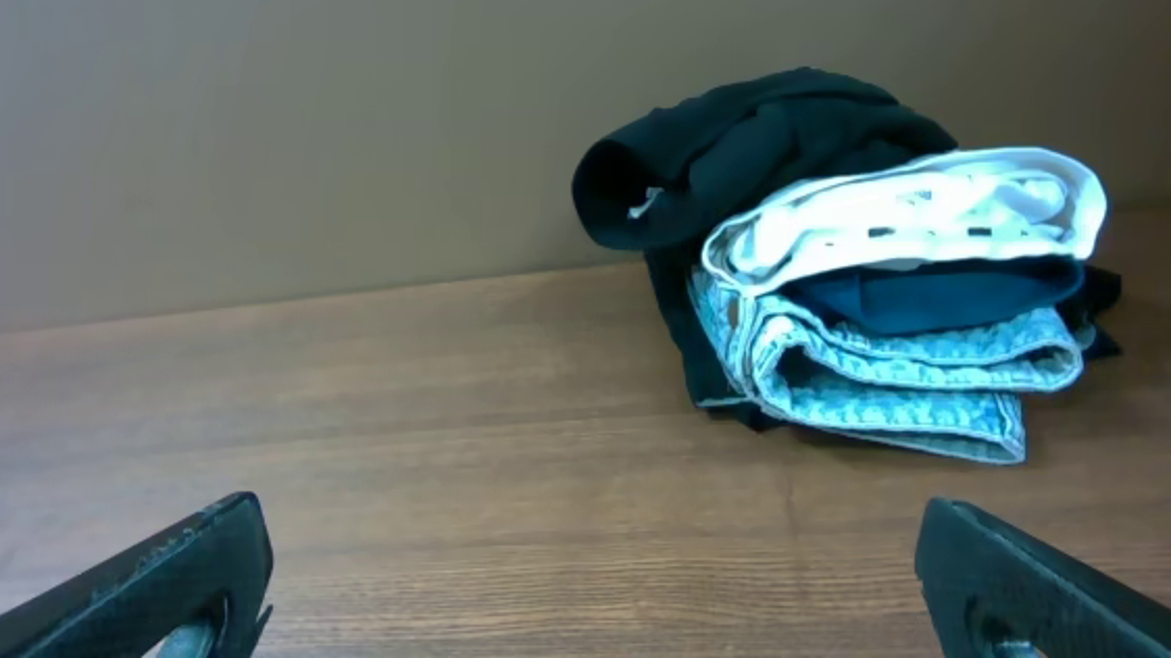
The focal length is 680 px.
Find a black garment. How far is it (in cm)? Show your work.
Position in the image: (955, 294)
Edge pixels: (804, 306), (1080, 286)
Size in pixels = √((1080 - 804)² + (306 - 286)²) = 277 px
Real size ≈ 14.4 cm
Depth = focal length · real size / size in pixels = 680 · 14.4 / 277 = 35.4 cm
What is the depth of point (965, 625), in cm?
8.4
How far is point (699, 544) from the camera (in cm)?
32.3
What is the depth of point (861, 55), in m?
0.538
